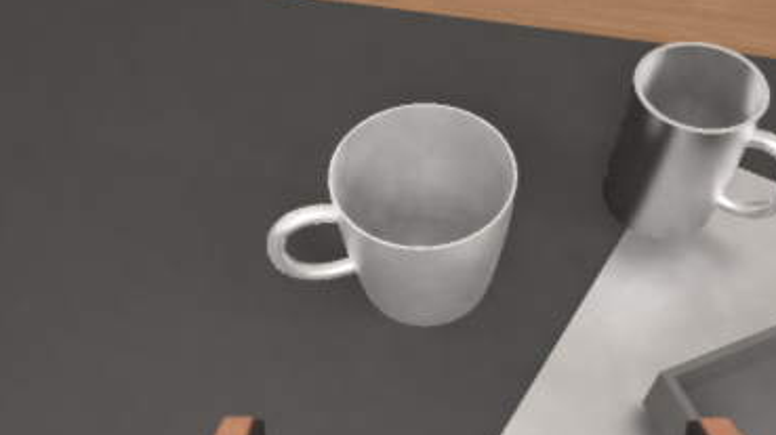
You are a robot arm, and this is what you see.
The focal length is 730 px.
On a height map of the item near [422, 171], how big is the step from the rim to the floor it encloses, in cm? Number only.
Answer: 9.3
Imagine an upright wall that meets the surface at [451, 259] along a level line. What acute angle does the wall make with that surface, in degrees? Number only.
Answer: 2
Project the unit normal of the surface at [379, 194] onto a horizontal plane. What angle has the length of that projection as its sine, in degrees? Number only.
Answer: 83
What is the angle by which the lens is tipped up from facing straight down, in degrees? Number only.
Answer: 36
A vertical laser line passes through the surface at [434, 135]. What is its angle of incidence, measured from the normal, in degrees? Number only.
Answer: 87
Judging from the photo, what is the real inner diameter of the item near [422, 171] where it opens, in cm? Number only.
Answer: 9.5
